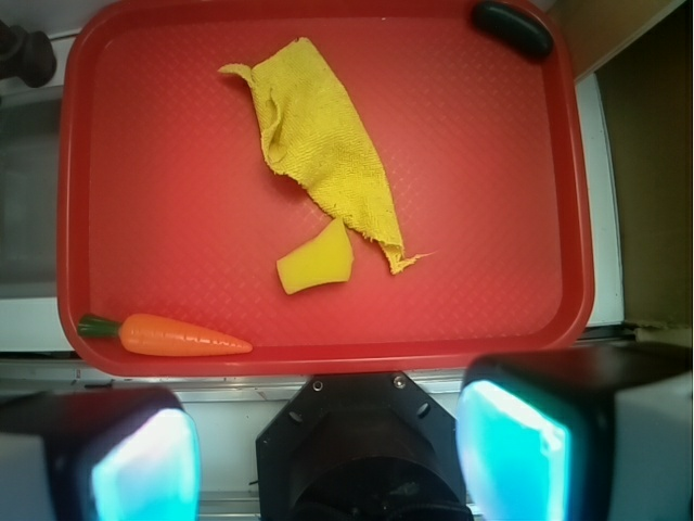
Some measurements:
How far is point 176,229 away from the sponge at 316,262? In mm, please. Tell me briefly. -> Roughly 109 mm in a straight line.
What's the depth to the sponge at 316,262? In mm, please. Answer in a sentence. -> It's 249 mm away.
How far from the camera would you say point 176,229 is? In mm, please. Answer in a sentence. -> It's 264 mm away.
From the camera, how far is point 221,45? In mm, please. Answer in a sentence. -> That's 275 mm.
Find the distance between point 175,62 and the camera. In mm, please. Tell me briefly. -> Approximately 274 mm.
